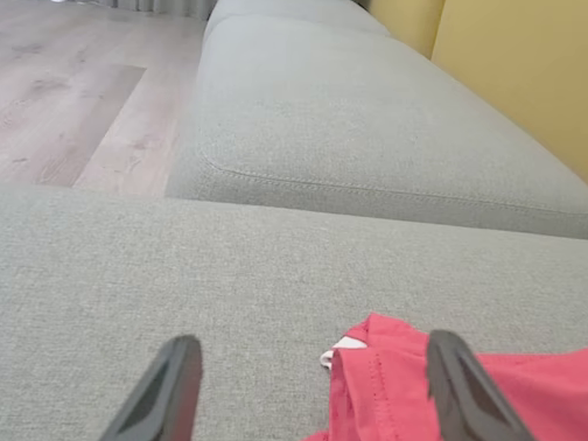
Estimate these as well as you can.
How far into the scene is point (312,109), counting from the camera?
Estimated at 0.798 m.
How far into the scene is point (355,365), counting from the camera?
Estimated at 0.227 m.
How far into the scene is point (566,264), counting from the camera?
Estimated at 0.447 m.
